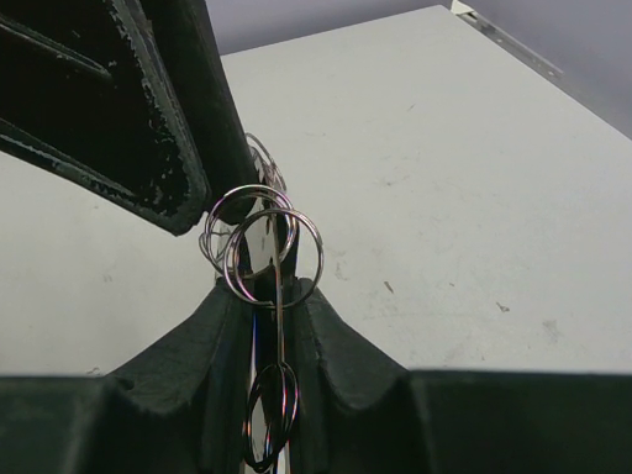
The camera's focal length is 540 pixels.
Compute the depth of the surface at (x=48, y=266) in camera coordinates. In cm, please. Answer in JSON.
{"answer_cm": 43.6}
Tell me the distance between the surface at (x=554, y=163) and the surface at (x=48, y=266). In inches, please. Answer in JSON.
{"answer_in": 19.8}
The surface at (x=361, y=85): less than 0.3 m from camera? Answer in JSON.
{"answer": false}
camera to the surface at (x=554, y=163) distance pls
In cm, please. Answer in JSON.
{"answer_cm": 57.3}
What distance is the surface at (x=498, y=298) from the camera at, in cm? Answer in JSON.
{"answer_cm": 45.2}
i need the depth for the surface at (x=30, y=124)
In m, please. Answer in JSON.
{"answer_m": 0.114}
